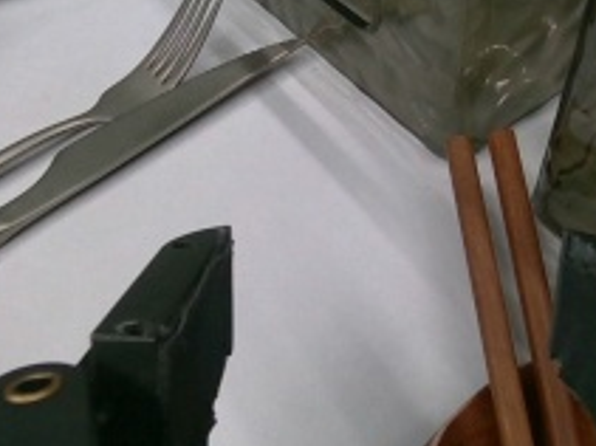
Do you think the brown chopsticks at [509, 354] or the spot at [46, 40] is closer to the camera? Going with the brown chopsticks at [509, 354].
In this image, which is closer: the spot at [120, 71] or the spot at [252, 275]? The spot at [252, 275] is nearer.
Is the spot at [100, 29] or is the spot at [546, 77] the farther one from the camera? That's the spot at [100, 29].
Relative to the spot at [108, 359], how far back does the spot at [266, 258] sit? The spot at [266, 258] is 11.3 centimetres farther back.
